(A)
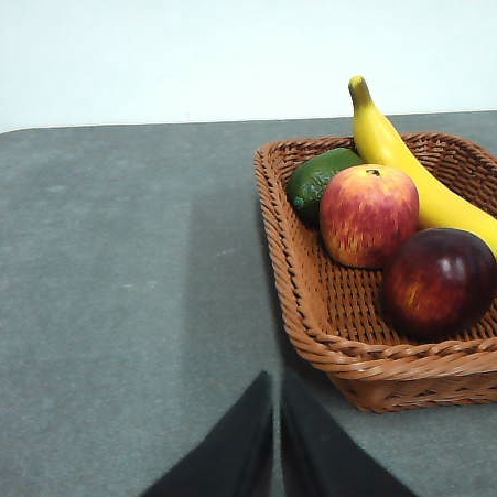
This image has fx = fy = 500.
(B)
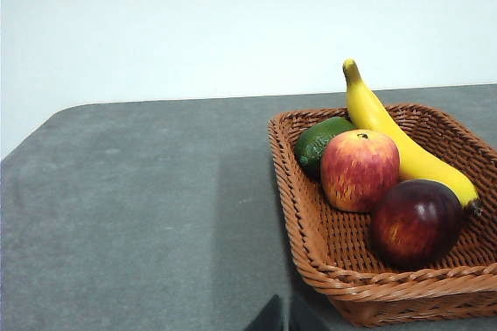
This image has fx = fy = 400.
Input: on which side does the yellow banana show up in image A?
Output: right
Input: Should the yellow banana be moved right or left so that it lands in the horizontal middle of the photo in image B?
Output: left
